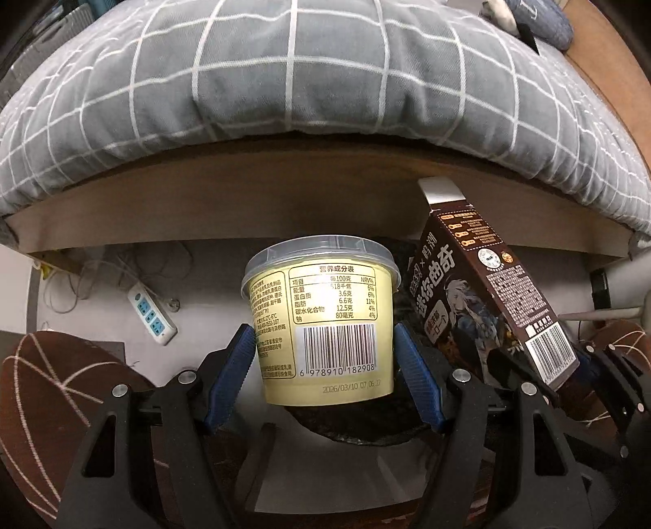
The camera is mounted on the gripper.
For the spot at pixel 313,132 versus the white power strip at 153,315, closer to the camera is the spot at pixel 313,132.
Out of the bin at 366,431 and the pale yellow yogurt cup at 322,318, the one further from the camera is the bin.
The spot at pixel 496,367 appears at a camera distance of 10.9 cm.
Of the spot at pixel 194,123 and the spot at pixel 211,208, the one nearer the lens is the spot at pixel 194,123.
A straight line from the pale yellow yogurt cup at 322,318 to the white power strip at 153,315 would be 57.3 cm long.
Given the spot at pixel 527,243 and the spot at pixel 245,160, the farther one from the lens is the spot at pixel 527,243.
As the crow flies, the bin at 366,431 to the spot at pixel 527,243 is 41.3 cm.
The photo places the spot at pixel 401,460 at a depth of 47.5 cm.
